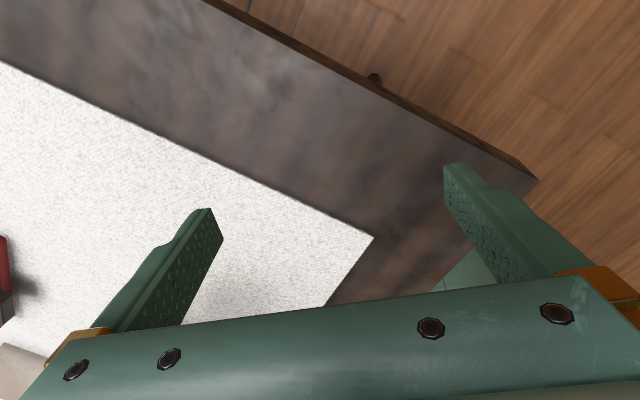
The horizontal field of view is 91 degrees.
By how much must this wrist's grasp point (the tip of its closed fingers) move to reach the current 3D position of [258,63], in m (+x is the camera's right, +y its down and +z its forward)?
(-0.055, -0.119, 0.117)

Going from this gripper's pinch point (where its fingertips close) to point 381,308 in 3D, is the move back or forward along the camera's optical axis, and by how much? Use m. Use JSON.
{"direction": "back", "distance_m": 0.091}

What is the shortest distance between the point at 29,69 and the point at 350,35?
2.618ft

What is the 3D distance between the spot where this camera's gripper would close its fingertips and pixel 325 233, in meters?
0.195

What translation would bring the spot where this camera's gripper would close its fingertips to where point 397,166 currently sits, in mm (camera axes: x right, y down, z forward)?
(72, -34, 149)

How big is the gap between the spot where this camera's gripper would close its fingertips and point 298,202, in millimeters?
178

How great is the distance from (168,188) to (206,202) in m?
0.043

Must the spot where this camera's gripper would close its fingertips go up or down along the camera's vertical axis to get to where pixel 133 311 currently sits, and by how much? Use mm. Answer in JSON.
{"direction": "down", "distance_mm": 32}

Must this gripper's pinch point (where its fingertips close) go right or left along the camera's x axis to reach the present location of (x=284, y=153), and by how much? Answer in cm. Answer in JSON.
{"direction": "left", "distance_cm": 3.8}

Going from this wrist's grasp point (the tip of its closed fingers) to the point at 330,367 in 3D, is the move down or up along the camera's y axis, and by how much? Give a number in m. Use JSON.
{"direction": "down", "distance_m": 0.026}

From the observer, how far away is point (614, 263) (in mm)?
1195

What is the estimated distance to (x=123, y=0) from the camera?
0.257m

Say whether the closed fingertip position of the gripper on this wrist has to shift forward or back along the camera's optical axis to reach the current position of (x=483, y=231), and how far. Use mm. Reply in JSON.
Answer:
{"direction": "back", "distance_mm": 47}

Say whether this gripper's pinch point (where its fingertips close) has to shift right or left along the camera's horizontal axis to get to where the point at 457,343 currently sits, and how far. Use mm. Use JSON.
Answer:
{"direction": "right", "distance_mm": 20}

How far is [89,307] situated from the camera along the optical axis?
1.538 feet

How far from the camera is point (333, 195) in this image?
1.072ft

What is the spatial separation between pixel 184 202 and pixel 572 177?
1.213 m

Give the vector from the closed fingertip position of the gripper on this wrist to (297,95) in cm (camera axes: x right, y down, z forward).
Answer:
(-2.3, -9.5, 12.7)

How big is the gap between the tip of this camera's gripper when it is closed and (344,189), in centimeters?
17.1

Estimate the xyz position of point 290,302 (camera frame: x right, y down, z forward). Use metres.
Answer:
(-0.038, 0.133, 0.409)
